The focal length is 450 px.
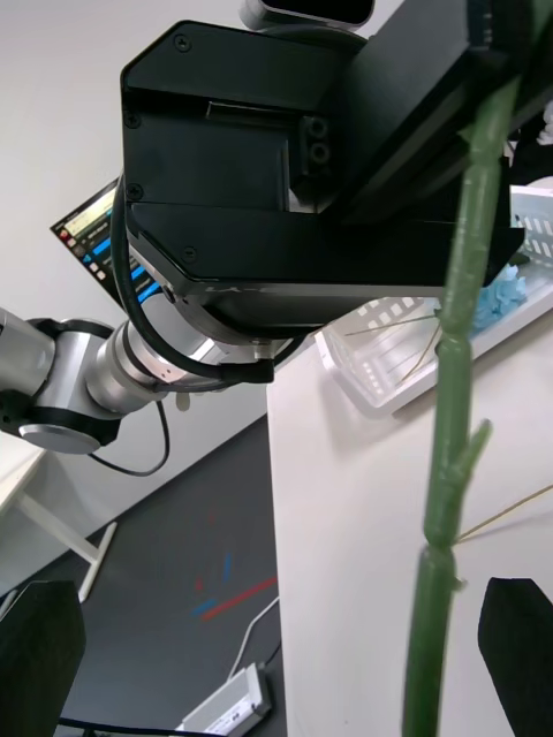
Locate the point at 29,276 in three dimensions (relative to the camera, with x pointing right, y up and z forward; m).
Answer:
(-1.220, 0.472, 2.276)

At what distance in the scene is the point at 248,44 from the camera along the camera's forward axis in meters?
0.122

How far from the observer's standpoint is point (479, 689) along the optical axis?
327mm

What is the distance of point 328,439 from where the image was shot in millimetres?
709

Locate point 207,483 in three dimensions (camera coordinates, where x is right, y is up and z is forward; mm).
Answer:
(-361, -653, 2616)

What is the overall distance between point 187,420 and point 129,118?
2.703 m

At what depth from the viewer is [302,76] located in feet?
0.416

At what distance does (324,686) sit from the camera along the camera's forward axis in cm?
40.8

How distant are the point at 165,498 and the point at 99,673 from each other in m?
1.026

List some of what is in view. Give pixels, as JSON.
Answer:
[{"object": "stem", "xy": [455, 380]}]

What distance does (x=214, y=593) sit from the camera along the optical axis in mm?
1839

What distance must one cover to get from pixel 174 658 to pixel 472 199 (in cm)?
201.5

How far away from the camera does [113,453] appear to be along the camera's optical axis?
2779 millimetres

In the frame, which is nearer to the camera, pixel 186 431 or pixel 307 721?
pixel 307 721

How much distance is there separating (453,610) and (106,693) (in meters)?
1.980

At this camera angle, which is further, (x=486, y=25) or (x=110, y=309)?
(x=110, y=309)

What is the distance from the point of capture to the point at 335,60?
0.427 feet

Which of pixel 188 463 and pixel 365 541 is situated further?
pixel 188 463
